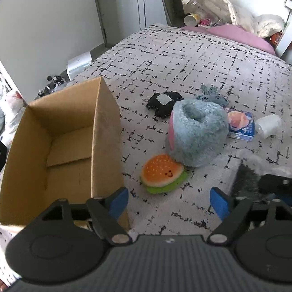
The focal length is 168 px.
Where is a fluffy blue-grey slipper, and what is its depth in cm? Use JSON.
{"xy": [197, 132], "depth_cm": 18.5}
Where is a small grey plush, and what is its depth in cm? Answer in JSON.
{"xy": [213, 95], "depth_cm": 28.3}
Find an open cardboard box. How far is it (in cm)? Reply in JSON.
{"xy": [59, 148], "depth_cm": 25.4}
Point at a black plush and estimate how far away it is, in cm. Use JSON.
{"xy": [164, 103], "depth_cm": 27.6}
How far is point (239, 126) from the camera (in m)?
0.237
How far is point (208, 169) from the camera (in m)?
0.226
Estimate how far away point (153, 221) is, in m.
0.197
